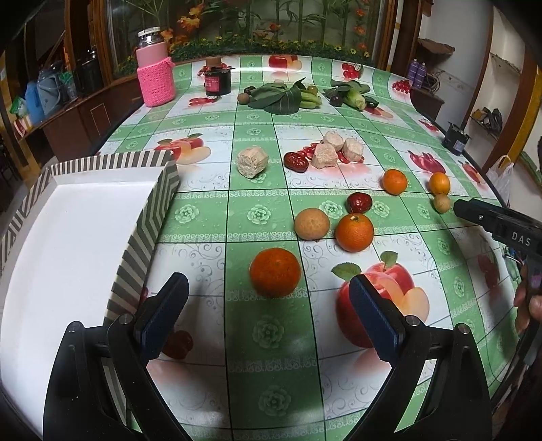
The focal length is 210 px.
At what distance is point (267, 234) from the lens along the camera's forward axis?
0.565ft

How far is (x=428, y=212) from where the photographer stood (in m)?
0.200

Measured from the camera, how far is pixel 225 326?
0.405ft

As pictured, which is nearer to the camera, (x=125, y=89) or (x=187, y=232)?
(x=187, y=232)

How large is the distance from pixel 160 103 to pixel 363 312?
1.623ft

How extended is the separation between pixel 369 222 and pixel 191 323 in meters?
0.150

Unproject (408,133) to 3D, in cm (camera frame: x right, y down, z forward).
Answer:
(29.3, -18.7, 33.9)

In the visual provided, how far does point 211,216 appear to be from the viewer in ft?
0.597

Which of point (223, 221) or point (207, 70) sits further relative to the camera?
point (207, 70)

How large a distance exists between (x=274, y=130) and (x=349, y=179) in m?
0.132

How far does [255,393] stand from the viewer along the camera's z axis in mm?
97

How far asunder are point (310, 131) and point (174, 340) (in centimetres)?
30.1

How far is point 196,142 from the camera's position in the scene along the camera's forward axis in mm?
257

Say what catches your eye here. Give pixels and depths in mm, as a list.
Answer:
- pink-sleeved flask [155,73]: 299 mm
- red date [295,162]: 215 mm
- tan round fruit [312,224]: 156 mm
- orange [275,272]: 123 mm
- striped box [149,221]: 137 mm
- dark jar [217,81]: 355 mm

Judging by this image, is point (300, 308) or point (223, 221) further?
point (223, 221)

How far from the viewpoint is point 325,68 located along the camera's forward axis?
456 mm

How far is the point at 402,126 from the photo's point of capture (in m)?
0.358

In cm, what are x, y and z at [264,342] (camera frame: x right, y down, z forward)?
(-0.3, 7.8, 11.9)
